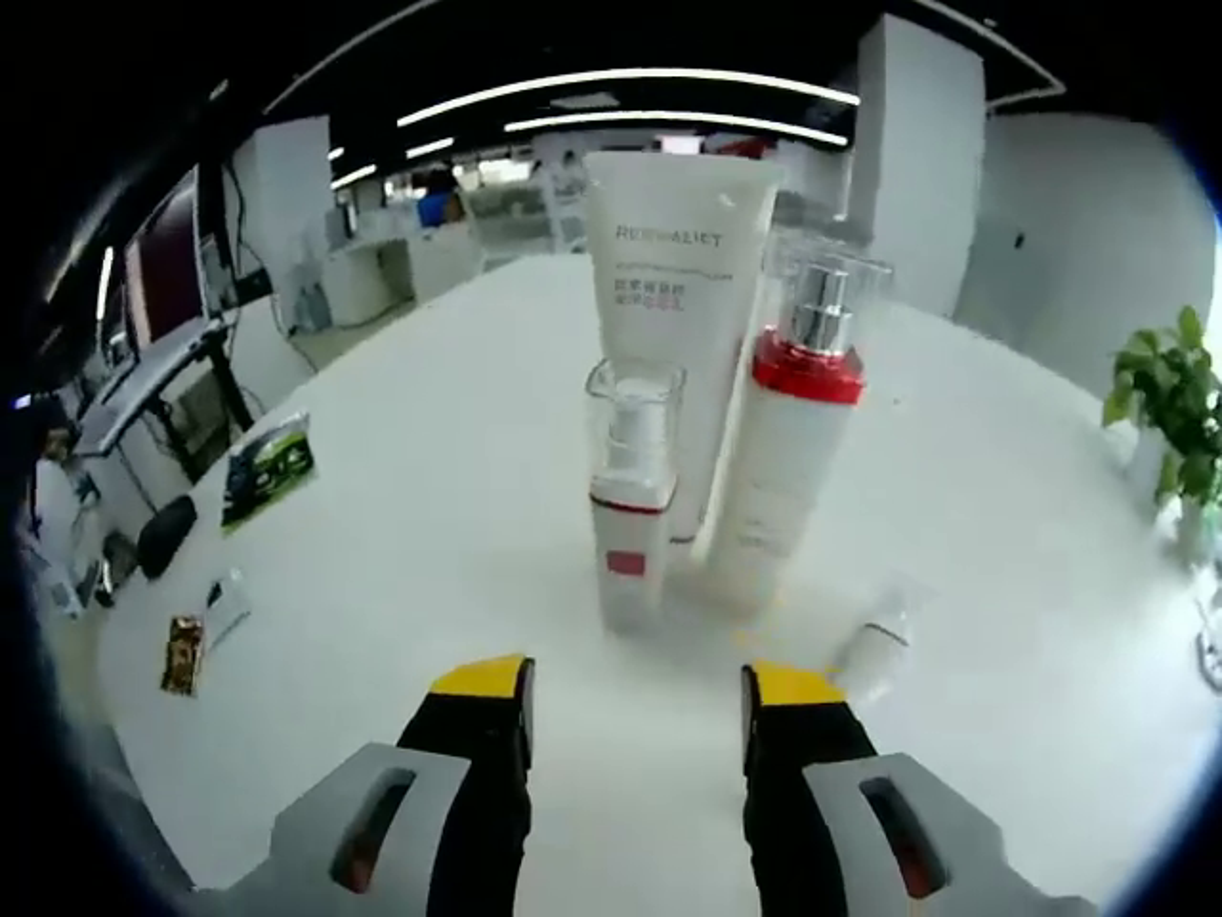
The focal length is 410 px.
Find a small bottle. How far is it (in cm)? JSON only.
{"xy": [634, 392], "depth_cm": 12.0}
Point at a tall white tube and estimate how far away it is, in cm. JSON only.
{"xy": [676, 224], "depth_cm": 10.0}
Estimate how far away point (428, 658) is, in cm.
16.5
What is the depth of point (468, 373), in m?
0.382
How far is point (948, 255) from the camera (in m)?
1.733
